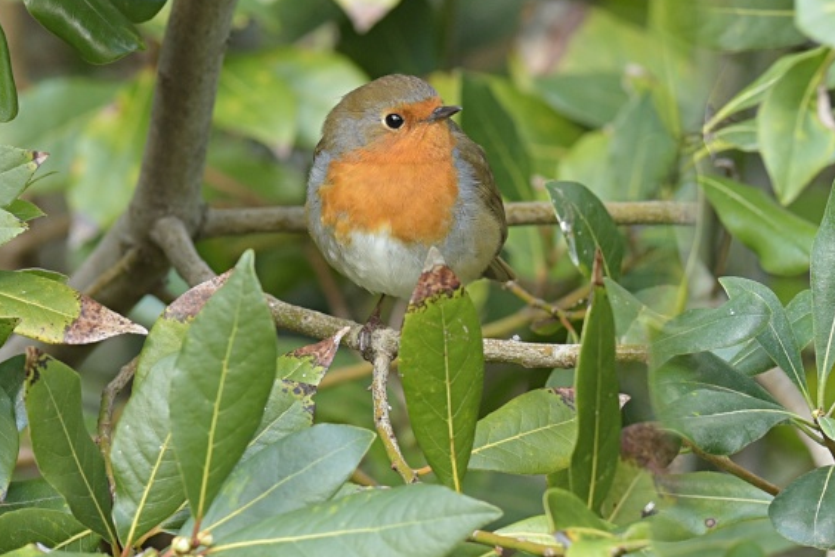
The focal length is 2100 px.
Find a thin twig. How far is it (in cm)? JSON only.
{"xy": [384, 414], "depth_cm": 87.4}
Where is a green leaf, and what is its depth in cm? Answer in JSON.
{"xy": [358, 538], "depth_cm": 72.6}
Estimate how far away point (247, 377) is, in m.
0.745
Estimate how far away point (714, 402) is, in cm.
81.3
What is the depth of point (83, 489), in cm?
78.5
